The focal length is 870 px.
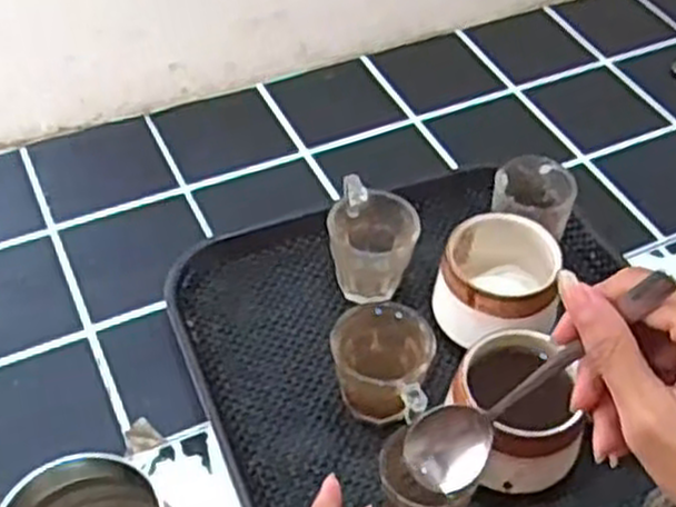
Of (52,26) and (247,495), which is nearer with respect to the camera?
(247,495)

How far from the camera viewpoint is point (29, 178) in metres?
0.654

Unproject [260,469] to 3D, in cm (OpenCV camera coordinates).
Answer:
(-4.3, 12.1, 48.8)

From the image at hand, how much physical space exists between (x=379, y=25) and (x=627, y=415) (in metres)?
1.946

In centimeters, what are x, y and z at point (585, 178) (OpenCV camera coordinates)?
(19.4, -5.9, 67.4)

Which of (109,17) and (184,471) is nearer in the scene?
(184,471)

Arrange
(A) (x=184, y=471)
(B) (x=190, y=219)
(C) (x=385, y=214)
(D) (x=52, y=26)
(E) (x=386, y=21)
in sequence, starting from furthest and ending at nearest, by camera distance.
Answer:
1. (E) (x=386, y=21)
2. (D) (x=52, y=26)
3. (B) (x=190, y=219)
4. (C) (x=385, y=214)
5. (A) (x=184, y=471)

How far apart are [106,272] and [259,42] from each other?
1.538 meters

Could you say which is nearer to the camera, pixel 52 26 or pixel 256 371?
pixel 256 371

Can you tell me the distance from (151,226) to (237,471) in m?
0.220

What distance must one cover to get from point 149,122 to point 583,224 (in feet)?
1.137

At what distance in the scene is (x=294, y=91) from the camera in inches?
28.52

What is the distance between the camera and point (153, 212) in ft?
2.098

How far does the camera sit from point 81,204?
641 millimetres

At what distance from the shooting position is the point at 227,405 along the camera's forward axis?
20.31 inches

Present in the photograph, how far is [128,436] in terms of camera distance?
516 mm

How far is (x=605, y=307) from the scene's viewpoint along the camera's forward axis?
0.324 metres

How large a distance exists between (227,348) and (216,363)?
0.014m

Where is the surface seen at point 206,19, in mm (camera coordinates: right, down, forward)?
(-300, -533, 1991)

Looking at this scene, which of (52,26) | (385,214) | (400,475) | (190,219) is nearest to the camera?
(400,475)

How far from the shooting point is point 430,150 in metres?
0.686

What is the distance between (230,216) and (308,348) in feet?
0.437

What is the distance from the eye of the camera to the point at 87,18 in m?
1.875
